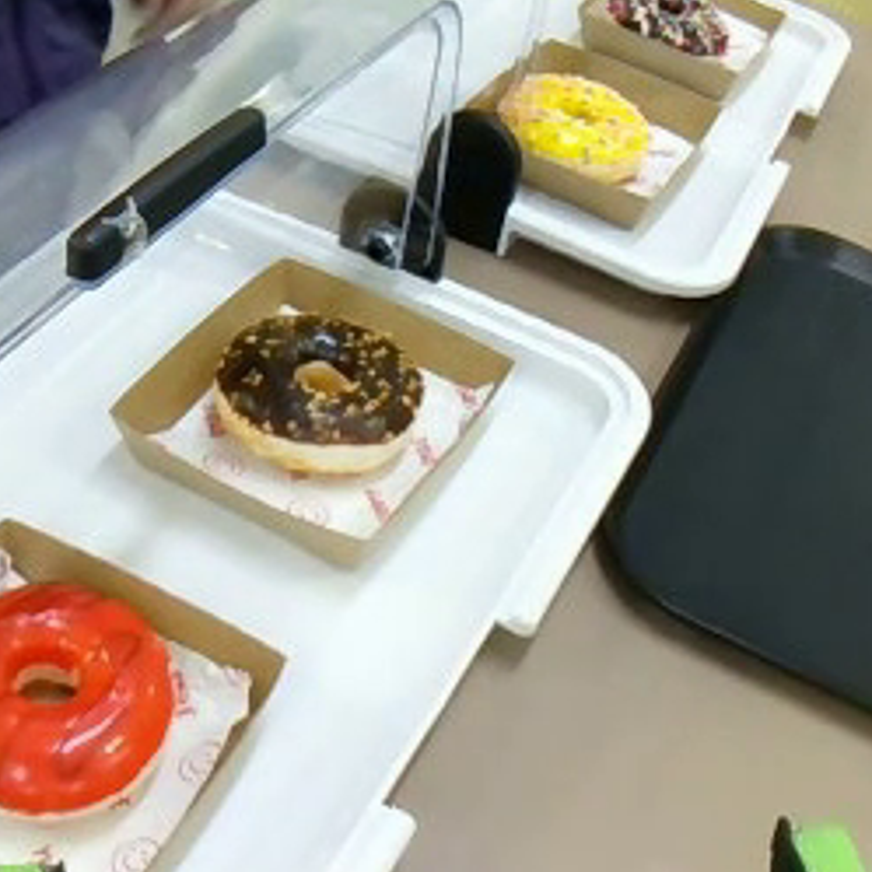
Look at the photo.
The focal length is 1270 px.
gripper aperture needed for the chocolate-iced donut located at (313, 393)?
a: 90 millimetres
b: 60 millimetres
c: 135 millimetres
a
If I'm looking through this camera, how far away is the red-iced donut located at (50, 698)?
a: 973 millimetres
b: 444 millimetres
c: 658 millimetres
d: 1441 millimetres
b
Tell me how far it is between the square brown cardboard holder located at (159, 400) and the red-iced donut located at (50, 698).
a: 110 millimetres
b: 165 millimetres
b
